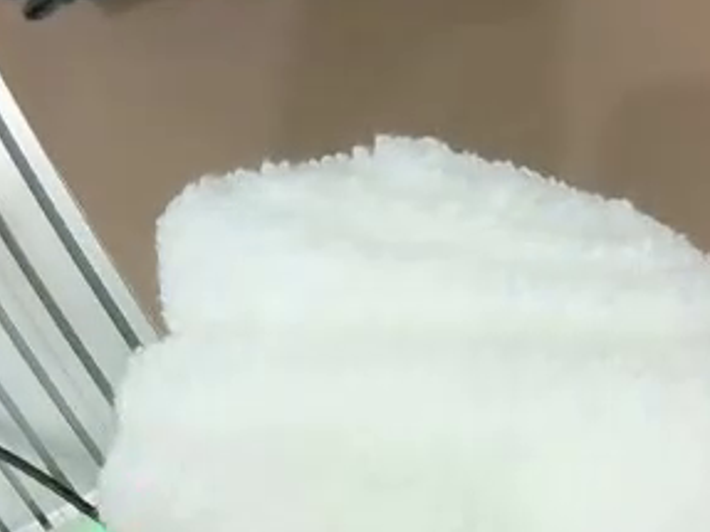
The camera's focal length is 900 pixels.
the point at (x=666, y=35) depth estimate (millimetres):
253
measured depth of the point at (x=60, y=139) (millimetres):
282
depth at the point at (x=666, y=28) (millimetres):
252
the point at (x=184, y=290) observed depth (millimetres):
93
the point at (x=451, y=132) camera range (millimetres):
268
